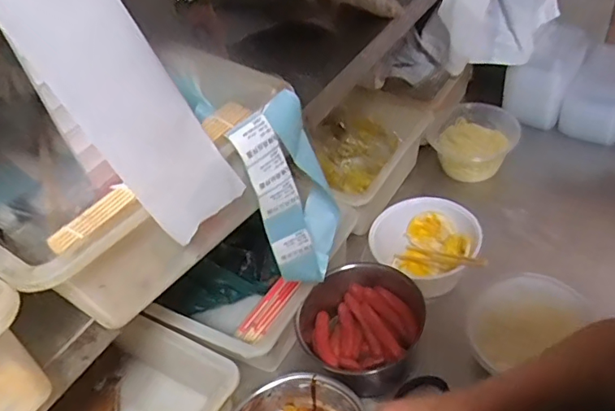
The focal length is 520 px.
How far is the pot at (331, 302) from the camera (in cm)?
73.2
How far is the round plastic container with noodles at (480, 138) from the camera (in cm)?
97.6
